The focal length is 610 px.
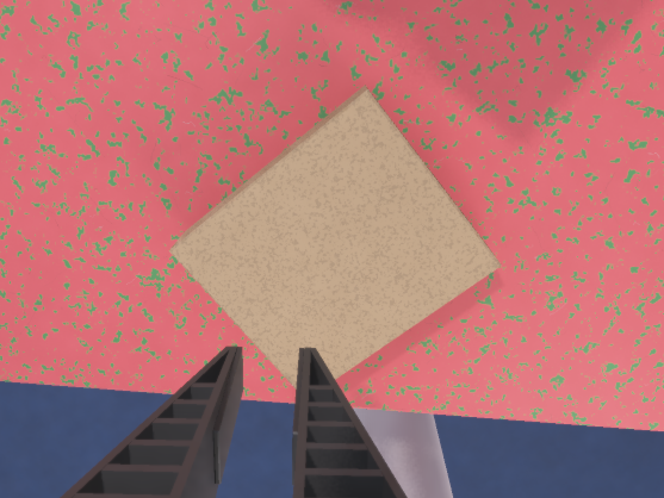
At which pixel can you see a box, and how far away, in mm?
(335, 243), 205 mm

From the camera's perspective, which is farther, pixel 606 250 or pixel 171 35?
pixel 606 250

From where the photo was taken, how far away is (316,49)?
0.684ft

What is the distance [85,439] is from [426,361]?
119.6 centimetres

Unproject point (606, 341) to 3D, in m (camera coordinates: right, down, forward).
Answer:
(0.108, 0.036, 0.242)

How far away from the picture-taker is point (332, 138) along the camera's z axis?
19.4cm

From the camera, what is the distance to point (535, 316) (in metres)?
0.239

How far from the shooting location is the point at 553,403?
0.251 metres

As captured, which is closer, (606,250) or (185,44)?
(185,44)

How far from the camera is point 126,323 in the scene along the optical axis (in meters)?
0.244

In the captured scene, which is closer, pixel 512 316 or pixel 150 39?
pixel 150 39

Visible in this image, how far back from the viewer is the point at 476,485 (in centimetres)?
126.6

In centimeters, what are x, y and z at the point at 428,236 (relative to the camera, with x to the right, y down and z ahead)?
(3.2, -0.4, 20.4)

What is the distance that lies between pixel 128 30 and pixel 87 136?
41 millimetres

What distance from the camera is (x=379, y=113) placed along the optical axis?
0.191 metres

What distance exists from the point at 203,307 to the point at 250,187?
0.213 ft

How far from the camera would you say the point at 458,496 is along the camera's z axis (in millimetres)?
1275
